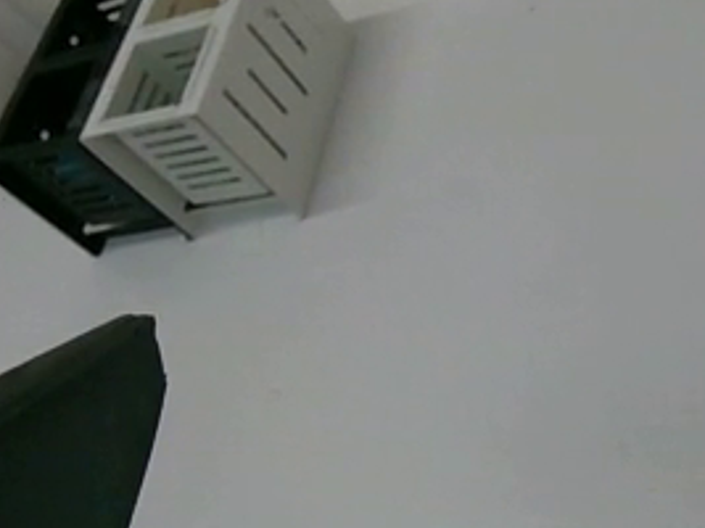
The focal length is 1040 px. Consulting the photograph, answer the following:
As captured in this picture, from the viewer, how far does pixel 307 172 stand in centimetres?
78.8

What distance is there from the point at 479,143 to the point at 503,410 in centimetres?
21.0

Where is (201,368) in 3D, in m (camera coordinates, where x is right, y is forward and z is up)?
(-0.103, 0.752, -0.072)

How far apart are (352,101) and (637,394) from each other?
37.0cm

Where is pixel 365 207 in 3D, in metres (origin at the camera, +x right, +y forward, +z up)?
(0.011, 0.749, 0.041)

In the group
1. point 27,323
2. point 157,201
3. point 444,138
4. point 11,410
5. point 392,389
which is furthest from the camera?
point 27,323

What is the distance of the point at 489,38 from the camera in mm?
777

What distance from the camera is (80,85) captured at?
0.829 meters

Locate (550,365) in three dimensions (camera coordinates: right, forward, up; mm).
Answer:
(115, 594, -59)

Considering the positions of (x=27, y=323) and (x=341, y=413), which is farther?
(x=27, y=323)

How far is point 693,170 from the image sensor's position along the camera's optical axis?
0.609m

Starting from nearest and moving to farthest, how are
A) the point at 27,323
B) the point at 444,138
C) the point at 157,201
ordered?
the point at 444,138, the point at 157,201, the point at 27,323

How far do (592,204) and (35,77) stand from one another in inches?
17.98

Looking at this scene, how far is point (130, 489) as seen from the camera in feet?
0.481

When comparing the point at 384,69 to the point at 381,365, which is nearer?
the point at 381,365

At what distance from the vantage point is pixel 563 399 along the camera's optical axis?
1.894ft

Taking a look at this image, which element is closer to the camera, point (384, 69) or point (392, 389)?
point (392, 389)

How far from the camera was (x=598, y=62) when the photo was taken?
2.297 ft

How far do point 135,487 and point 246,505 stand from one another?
534 millimetres

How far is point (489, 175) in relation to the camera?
0.700m

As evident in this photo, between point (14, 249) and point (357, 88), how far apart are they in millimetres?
355

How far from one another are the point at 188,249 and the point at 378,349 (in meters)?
0.225

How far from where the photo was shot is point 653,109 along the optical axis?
65.0cm
